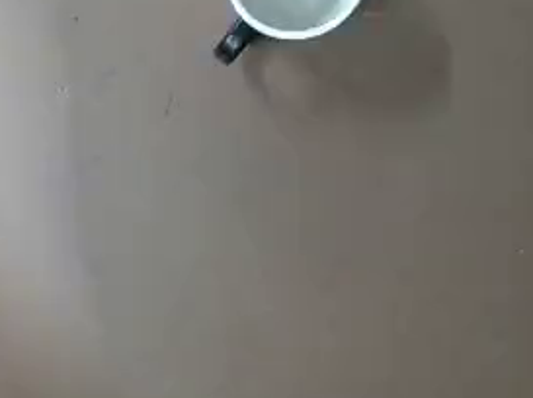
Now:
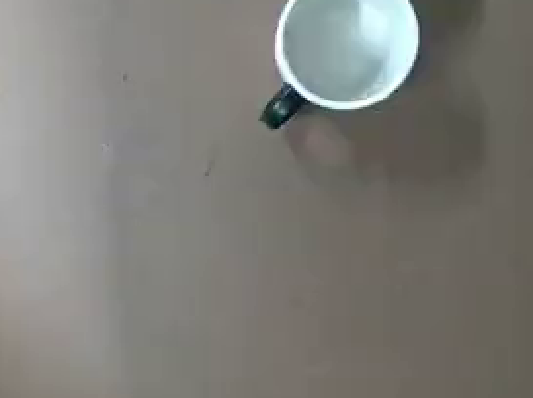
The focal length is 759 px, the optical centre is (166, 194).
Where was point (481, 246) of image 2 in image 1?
[446, 173]
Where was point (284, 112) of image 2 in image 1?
[236, 45]
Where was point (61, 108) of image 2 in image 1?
[12, 54]
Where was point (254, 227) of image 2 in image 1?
[216, 165]
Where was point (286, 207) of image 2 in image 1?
[246, 144]
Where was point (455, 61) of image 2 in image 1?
out of view
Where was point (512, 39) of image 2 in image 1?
out of view
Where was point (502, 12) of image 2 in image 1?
out of view
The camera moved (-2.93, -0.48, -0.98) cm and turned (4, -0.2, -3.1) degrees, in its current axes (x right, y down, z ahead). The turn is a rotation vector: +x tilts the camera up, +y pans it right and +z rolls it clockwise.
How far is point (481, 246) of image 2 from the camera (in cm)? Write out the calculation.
Match in image 1: (446, 173)
Lens distortion: small
Corrected for the turn = (446, 173) rotated by (-4, 0.2, 3.1) degrees = (449, 241)
Disparity in x = 449 − 481 = -32 px
Pixels from centre = 449 − 166 = 283 px
Depth = (focal length × move right − pixels from centre × move ahead) ÷ disparity = (759 × (-2.93) − 283 × (-0.98)) ÷ (-32) = (-2223.87 − (-277.34)) ÷ (-32) = -1946.53 ÷ (-32) = 60.8 cm
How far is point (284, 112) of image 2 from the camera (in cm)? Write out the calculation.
Match in image 1: (236, 45)
Lens distortion: small
Corrected for the turn = (236, 45) rotated by (-4, 0.2, 3.1) degrees = (244, 103)
Disparity in x = 244 − 284 = -40 px
Pixels from centre = 244 − 166 = 78 px
Depth = (focal length × move right − pixels from centre × move ahead) ÷ disparity = (759 × (-2.93) − 78 × (-0.98)) ÷ (-40) = (-2223.87 − (-76.44)) ÷ (-40) = -2147.43 ÷ (-40) = 53.7 cm
